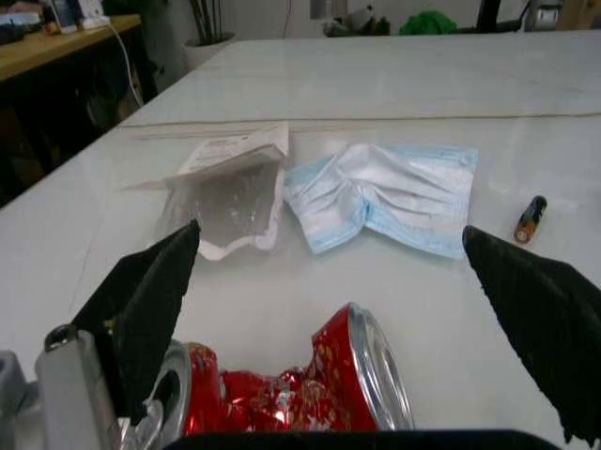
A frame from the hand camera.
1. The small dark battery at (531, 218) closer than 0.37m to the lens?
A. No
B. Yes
B
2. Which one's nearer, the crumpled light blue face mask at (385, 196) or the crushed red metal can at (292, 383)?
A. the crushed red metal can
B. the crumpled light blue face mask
A
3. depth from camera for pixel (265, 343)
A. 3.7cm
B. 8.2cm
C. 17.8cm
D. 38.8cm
C
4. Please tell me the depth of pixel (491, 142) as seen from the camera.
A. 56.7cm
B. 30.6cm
B
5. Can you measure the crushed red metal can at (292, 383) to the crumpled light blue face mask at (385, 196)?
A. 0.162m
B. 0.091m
A
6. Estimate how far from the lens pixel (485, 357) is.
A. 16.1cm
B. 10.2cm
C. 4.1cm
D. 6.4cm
A
